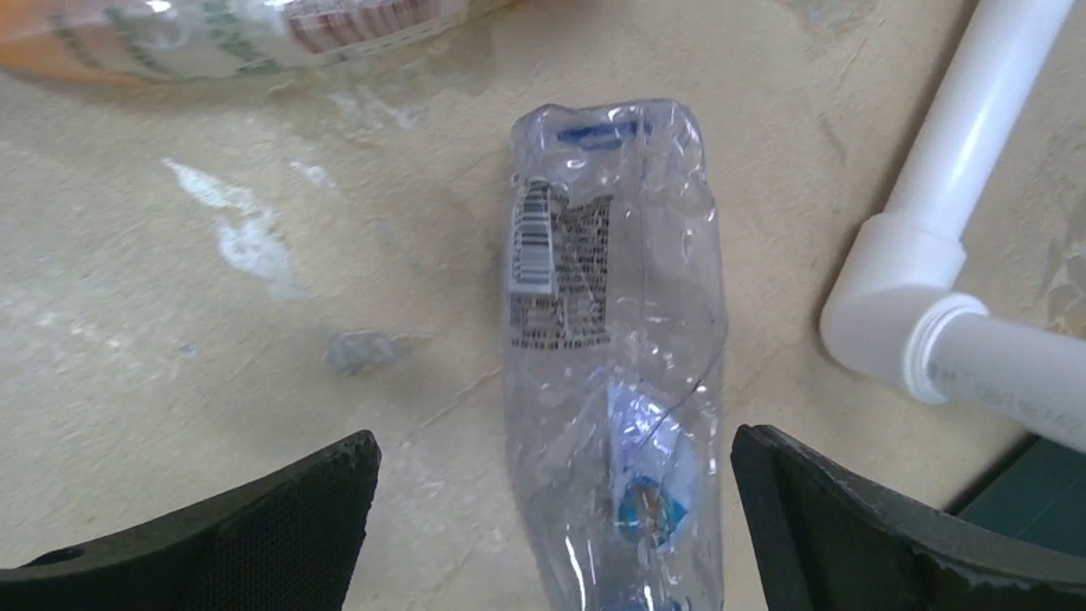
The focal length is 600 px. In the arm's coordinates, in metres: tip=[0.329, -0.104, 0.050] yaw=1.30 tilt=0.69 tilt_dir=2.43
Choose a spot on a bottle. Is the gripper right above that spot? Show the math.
Bottle: at (124, 40)
Where the gripper would land: (527, 387)
Gap right in the image ~ -0.078 m
Gap up in the image ~ 0.082 m
Image right, in the arm's axes = (cos(yaw), sin(yaw)) = (cos(1.30), sin(1.30)) = (0.267, 0.964)
Image up, in the arm's axes = (-sin(yaw), cos(yaw)) = (-0.964, 0.267)
Move = gap right * image right + gap up * image up = -0.078 * (0.267, 0.964) + 0.082 * (-0.964, 0.267) = (-0.100, -0.053) m
New position = tip + move = (0.329, -0.104) + (-0.100, -0.053) = (0.229, -0.157) m
Distance to move = sqrt((-0.100)**2 + (-0.053)**2) = 0.113 m
Lined up (within 0.02 m)? 0.113 >= 0.02, so no
